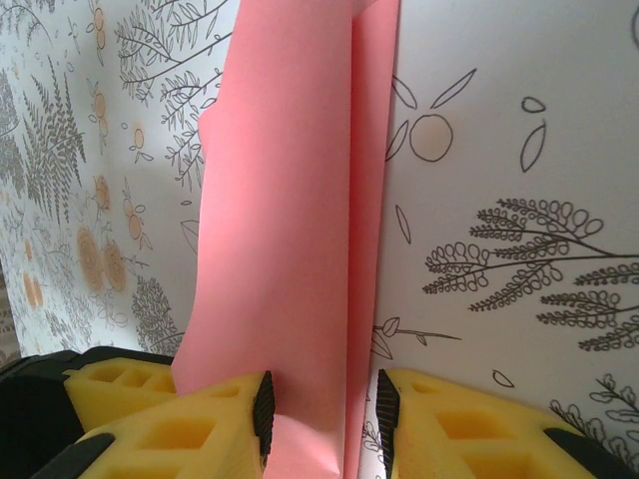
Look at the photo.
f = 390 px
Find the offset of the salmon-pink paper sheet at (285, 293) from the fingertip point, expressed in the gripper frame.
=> Estimate: 1.0 cm left, 1.9 cm up and 1.2 cm forward.
